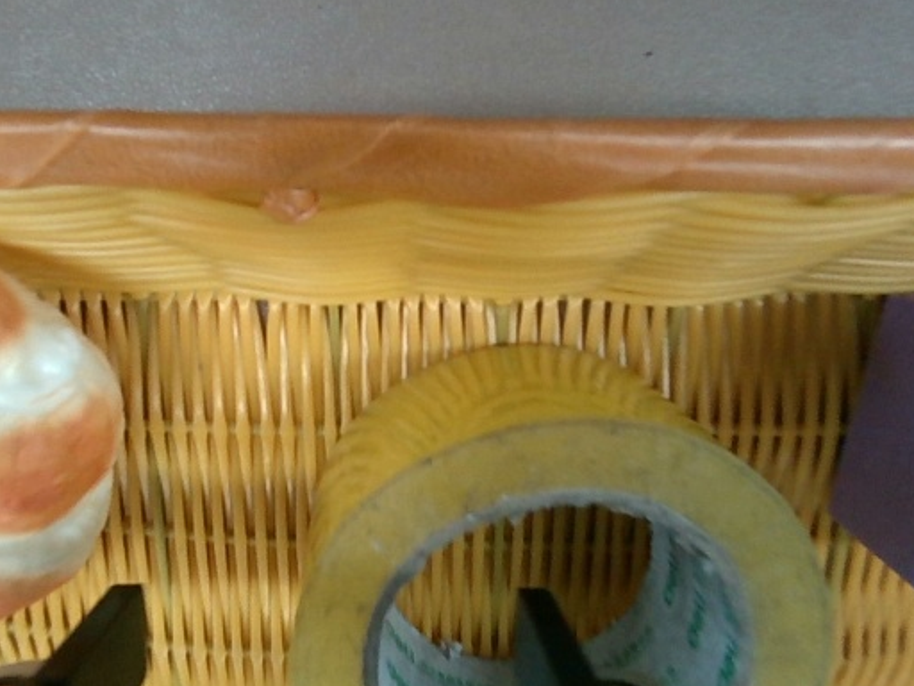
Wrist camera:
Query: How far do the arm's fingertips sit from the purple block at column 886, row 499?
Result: 13.5 centimeters.
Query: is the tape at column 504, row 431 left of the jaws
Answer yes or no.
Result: No.
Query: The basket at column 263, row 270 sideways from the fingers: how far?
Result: 1.3 centimeters to the left.
